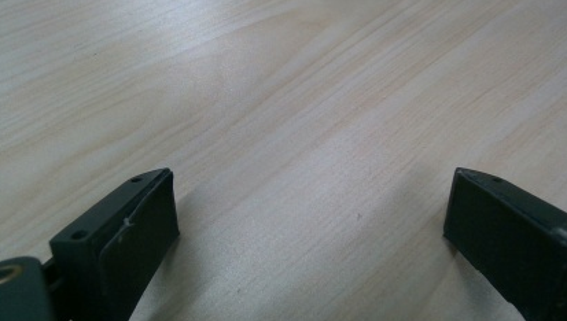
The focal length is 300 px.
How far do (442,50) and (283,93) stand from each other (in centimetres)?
8.7

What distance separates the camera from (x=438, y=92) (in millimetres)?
140

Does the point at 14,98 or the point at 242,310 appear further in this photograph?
the point at 14,98

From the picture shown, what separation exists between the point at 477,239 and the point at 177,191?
100 mm

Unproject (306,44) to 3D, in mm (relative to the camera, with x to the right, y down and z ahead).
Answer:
(12, -59, 151)

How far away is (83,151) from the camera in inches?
4.79

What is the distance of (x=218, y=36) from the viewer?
0.152 m

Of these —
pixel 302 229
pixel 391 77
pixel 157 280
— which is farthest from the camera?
pixel 391 77

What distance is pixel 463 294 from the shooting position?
101mm

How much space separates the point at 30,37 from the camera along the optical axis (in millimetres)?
149

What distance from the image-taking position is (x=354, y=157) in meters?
0.123

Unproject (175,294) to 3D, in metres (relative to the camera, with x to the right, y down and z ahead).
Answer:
(-0.035, 0.043, 0.094)

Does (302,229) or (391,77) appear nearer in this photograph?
(302,229)

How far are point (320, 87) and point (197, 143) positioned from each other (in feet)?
0.202

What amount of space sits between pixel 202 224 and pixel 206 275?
0.018 metres

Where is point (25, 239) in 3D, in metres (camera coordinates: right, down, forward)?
(-0.093, 0.028, 0.105)

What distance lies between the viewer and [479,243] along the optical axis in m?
0.078

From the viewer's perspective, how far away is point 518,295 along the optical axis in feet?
0.221

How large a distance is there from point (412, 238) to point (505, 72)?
102mm

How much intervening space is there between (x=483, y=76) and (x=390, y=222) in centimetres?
9.3

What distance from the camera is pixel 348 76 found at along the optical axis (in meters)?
0.142

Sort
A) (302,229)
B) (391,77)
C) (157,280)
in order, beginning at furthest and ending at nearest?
(391,77), (302,229), (157,280)
